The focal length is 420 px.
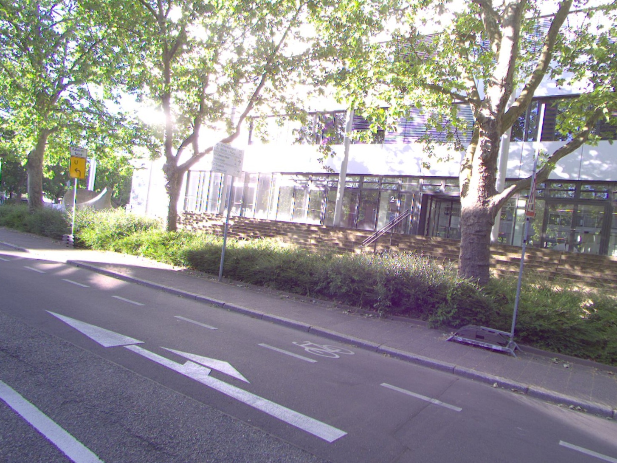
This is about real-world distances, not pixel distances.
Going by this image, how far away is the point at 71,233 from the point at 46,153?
30.7 ft

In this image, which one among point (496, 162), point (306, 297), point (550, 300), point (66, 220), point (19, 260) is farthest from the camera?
point (66, 220)

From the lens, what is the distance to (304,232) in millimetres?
20052

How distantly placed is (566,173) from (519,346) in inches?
555

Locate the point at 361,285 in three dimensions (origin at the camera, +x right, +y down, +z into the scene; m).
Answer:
(1.21, 1.17, 9.30)

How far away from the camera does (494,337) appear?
22.4 ft

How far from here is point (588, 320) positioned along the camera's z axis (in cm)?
725

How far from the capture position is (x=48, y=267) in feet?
37.2

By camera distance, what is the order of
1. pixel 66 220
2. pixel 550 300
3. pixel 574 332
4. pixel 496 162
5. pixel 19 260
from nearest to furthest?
pixel 574 332
pixel 550 300
pixel 496 162
pixel 19 260
pixel 66 220

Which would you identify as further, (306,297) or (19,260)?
(19,260)

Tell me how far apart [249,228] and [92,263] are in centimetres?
1020

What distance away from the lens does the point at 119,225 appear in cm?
1547

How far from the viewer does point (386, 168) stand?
23.3m

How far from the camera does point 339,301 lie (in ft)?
31.6

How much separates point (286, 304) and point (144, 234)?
24.9 ft

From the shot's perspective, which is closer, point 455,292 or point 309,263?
point 455,292

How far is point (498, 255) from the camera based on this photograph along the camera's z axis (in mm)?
14949

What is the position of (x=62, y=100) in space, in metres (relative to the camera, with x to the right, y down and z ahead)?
(-10.03, -5.16, 18.38)

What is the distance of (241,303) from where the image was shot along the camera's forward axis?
9.08m

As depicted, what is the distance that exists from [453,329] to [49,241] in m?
16.4

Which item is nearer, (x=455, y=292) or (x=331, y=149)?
(x=455, y=292)

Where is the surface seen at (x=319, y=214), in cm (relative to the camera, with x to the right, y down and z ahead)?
(89, -123, 3141)

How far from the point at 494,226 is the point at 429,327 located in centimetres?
254
